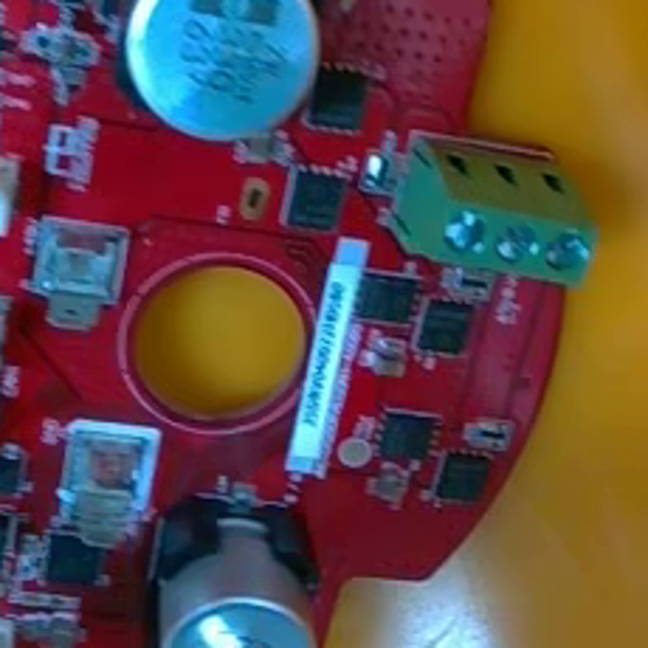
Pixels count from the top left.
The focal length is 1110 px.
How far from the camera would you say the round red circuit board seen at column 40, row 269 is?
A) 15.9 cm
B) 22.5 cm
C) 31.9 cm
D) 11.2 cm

D

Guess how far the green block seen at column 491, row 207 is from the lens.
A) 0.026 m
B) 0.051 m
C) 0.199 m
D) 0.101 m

D

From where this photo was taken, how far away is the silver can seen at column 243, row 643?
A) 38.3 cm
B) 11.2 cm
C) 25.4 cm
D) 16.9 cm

B

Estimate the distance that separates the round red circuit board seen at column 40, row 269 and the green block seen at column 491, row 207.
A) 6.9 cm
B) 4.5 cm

B

